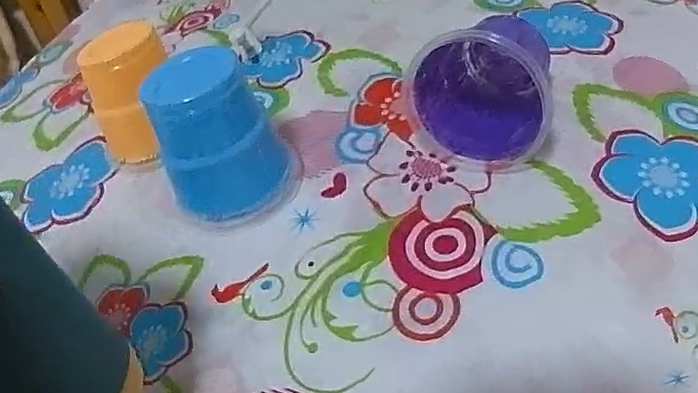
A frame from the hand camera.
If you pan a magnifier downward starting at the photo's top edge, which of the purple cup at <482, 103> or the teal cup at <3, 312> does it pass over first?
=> the purple cup
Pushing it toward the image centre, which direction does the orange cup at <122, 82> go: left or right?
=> right
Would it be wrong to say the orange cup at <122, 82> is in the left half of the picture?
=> no
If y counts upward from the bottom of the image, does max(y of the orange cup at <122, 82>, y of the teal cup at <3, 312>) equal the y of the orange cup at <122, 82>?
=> yes
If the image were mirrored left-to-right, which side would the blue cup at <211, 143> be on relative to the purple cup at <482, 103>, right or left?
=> right
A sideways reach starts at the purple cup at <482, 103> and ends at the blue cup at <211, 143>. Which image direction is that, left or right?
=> left
